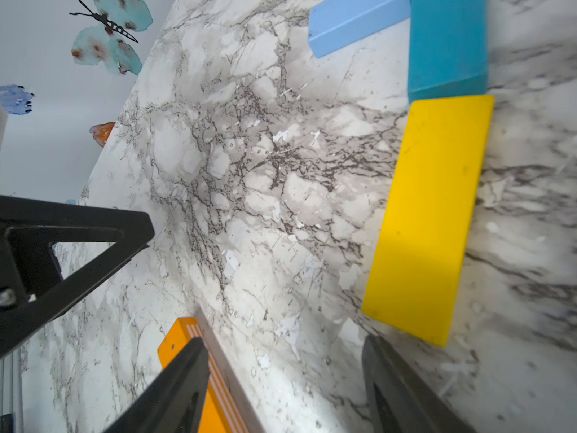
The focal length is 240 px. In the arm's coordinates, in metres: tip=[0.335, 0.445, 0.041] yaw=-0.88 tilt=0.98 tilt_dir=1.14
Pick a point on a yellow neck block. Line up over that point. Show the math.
Yellow neck block: pixel (429, 217)
Where the gripper would land: (314, 346)
Offset right in the image: about 0.058 m
Offset up in the image: about 0.045 m
Image right, in the arm's axes = (cos(yaw), sin(yaw)) = (cos(-0.88), sin(-0.88)) = (0.637, -0.771)
Image up, in the arm's axes = (-sin(yaw), cos(yaw)) = (0.771, 0.637)
Move = offset right * image right + offset up * image up = 0.058 * (0.637, -0.771) + 0.045 * (0.771, 0.637) = (0.072, -0.016) m
Goal = tip + move = (0.335, 0.445) + (0.072, -0.016) = (0.407, 0.429) m
Distance to move = sqrt(0.072^2 + (-0.016)^2) = 0.074 m
Lined up to begin with (within 0.02 m)? 0.074 >= 0.02, so no
